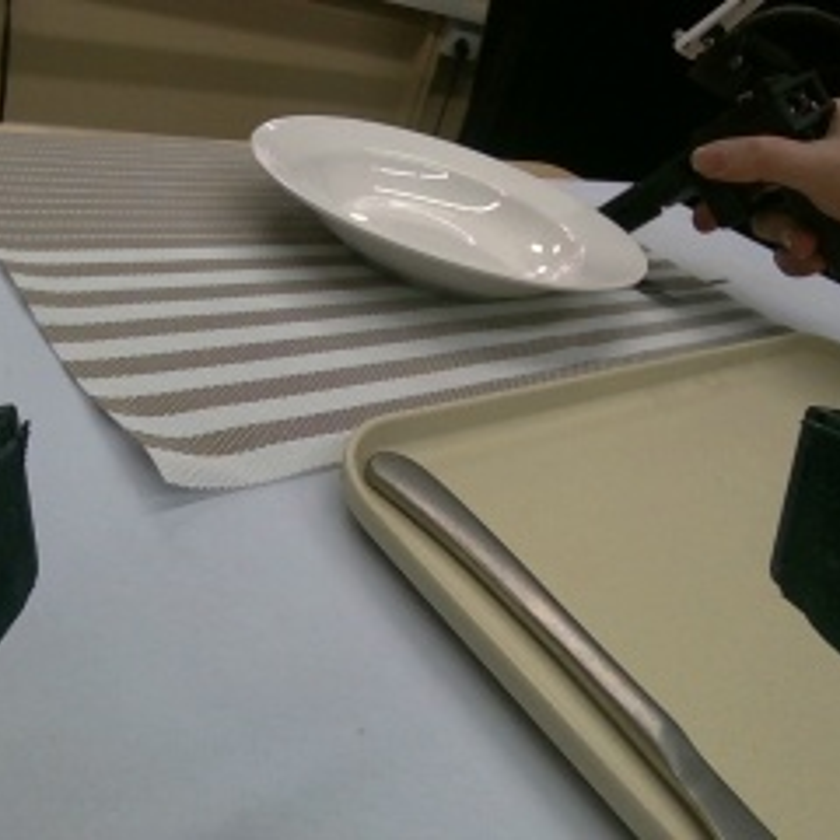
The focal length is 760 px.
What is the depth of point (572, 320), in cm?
39.4
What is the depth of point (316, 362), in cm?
28.7
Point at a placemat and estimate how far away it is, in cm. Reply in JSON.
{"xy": [232, 334], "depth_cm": 28.8}
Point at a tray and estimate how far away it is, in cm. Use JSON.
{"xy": [617, 467], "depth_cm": 27.9}
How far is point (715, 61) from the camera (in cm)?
41.8
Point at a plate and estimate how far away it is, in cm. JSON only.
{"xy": [474, 229], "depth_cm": 44.8}
